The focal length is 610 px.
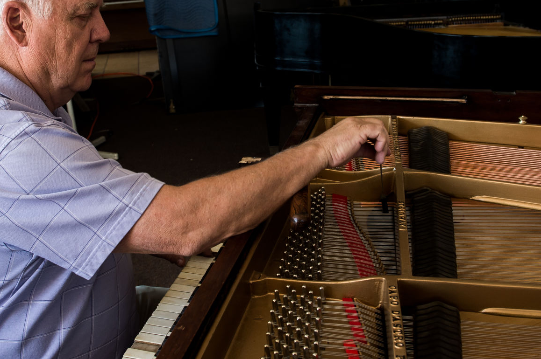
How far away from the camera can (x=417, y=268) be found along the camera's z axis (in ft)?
4.22

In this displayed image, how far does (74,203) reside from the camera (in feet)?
3.66

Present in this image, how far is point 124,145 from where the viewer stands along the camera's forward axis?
5.00m

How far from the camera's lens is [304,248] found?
1.34m

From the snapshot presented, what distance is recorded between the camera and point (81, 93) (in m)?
6.67

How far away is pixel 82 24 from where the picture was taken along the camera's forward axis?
4.45 feet

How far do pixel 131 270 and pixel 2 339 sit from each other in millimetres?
324

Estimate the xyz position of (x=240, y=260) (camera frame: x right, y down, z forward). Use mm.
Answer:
(-57, 159, 1186)

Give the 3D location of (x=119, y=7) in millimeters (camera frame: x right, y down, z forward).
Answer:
(-1919, -2205, 7867)

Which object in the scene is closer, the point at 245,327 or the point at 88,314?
the point at 245,327

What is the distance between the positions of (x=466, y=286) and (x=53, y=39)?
99 cm

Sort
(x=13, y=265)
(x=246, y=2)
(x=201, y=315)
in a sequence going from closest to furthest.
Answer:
1. (x=201, y=315)
2. (x=13, y=265)
3. (x=246, y=2)

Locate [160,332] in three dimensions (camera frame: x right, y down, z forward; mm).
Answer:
(-195, 275, 1099)

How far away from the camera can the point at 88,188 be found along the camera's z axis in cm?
111

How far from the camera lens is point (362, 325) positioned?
1094mm

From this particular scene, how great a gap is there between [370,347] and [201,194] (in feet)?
1.39

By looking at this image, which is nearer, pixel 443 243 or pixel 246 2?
pixel 443 243

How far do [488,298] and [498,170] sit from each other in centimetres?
75

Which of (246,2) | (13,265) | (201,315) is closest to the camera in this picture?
(201,315)

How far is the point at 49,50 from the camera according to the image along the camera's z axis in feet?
4.36

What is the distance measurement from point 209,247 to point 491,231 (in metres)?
0.76

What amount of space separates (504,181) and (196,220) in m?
1.03
